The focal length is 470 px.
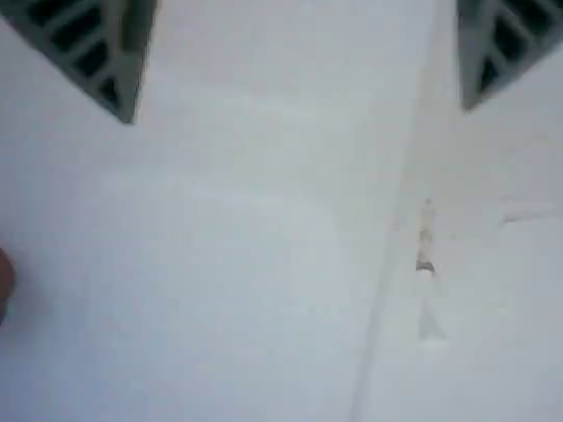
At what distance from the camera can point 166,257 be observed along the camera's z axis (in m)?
0.182

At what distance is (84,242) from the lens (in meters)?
0.181

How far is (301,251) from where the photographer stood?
0.186 metres

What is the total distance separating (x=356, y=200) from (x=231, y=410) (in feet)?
0.302

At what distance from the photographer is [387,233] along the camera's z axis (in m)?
0.189

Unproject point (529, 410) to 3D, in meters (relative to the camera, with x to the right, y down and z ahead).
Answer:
(0.096, 0.077, 0.186)

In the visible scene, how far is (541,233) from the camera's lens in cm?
19.4

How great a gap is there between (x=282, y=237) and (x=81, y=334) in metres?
0.082

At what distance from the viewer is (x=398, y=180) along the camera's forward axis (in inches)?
7.55

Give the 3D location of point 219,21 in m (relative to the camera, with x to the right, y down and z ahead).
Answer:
(-0.026, -0.079, 0.194)

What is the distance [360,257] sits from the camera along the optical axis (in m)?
0.187

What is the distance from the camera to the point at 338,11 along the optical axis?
0.198 m

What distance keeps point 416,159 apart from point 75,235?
138 mm

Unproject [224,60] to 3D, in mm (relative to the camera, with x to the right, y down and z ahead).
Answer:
(-23, -62, 192)

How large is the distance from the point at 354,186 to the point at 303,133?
0.030 metres

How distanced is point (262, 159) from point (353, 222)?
4.4cm

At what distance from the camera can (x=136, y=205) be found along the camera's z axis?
18.3cm

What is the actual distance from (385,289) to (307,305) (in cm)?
3.1
